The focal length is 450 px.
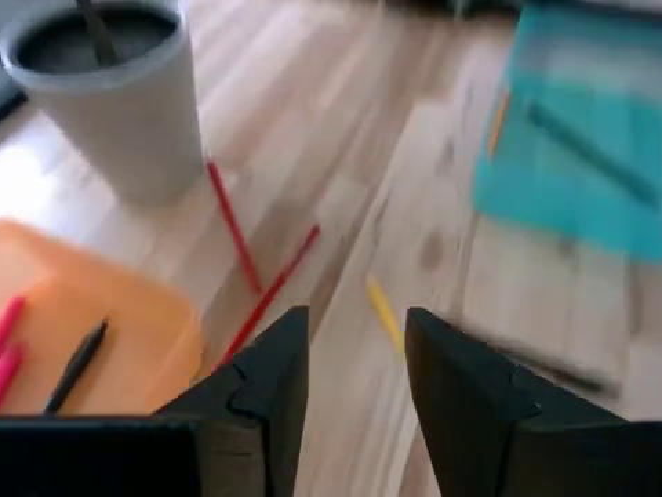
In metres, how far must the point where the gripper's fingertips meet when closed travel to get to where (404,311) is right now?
0.248

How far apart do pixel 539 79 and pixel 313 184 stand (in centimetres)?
30.9

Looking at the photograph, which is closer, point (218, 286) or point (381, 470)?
point (381, 470)

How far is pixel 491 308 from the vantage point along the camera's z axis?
351 millimetres

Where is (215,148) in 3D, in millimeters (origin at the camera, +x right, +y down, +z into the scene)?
(-117, -102, 454)

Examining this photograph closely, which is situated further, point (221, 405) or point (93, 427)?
point (221, 405)

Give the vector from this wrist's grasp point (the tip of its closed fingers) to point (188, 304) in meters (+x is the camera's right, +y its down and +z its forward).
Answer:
(-0.097, 0.015, 0.166)

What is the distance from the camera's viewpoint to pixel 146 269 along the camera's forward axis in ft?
1.219

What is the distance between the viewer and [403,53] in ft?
1.818

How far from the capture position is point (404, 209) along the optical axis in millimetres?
409

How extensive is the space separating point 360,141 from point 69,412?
0.346m

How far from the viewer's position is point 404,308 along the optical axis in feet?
1.153

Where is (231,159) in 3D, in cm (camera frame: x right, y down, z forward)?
(-10.0, -8.9, 44.5)

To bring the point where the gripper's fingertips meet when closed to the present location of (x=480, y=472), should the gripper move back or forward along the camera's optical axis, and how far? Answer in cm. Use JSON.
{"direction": "back", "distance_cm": 4.1}

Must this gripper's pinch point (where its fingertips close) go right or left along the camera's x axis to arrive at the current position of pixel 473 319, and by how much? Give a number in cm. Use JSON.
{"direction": "right", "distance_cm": 10.2}

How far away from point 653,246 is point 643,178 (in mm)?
110

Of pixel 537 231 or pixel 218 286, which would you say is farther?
pixel 537 231

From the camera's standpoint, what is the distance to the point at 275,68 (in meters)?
0.536

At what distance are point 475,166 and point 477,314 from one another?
16.4cm

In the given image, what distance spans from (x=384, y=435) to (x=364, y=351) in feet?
0.198

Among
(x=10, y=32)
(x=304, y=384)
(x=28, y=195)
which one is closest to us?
(x=304, y=384)

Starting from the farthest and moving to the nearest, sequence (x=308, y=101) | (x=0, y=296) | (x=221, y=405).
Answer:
(x=308, y=101), (x=0, y=296), (x=221, y=405)

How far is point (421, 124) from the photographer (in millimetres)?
477

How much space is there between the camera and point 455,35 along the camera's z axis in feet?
1.900

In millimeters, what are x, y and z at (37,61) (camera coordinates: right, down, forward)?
(-223, -142, 335)

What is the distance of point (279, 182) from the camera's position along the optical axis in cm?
42.8

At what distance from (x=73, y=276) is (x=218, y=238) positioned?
4.62 inches
